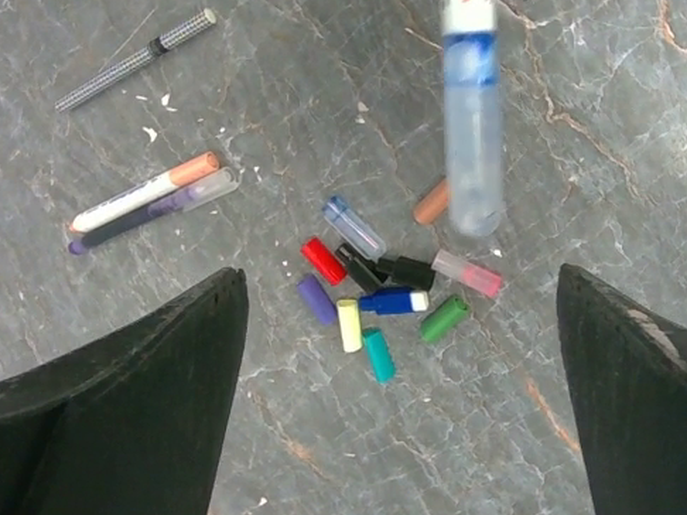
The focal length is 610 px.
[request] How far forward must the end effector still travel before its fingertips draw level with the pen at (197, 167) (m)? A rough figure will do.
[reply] 0.17m
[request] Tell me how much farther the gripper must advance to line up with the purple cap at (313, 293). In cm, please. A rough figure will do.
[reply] 11cm
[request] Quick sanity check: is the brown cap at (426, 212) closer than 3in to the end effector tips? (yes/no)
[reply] no
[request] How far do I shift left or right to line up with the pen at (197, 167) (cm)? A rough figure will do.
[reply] left: 13cm
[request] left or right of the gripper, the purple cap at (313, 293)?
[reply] left
